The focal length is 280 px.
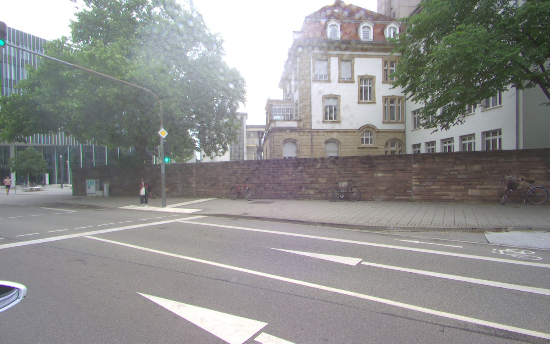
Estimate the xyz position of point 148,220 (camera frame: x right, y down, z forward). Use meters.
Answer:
(-4.78, 1.54, 10.61)

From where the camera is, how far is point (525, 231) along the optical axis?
7798mm

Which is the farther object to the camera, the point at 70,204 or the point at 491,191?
the point at 70,204

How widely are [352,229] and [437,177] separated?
7114 millimetres

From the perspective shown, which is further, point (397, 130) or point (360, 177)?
point (397, 130)

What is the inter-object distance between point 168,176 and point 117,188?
5.55 meters

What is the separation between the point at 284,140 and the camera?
30.6 m

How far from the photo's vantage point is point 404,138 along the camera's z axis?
1247 inches

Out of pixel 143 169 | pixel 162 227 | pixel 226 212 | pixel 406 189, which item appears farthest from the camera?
pixel 143 169

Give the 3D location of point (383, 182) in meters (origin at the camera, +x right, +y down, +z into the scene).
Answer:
(5.43, 0.27, 14.06)

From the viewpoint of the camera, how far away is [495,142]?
24206 mm

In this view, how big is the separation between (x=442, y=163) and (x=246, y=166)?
10.3 metres

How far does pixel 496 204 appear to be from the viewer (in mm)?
12004

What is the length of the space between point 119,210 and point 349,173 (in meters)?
11.9

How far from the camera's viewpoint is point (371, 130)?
3131cm

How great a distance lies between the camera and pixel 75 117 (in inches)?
730

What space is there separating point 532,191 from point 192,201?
1635 centimetres

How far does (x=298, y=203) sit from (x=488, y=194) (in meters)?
8.43

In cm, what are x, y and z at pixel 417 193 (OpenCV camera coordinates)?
(682, 74, 1350)

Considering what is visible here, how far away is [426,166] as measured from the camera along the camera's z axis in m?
13.3

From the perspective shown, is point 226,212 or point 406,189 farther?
point 406,189

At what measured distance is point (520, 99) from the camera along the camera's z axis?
18312mm

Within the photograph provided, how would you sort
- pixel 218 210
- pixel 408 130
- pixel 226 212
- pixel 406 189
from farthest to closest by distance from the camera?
1. pixel 408 130
2. pixel 406 189
3. pixel 218 210
4. pixel 226 212
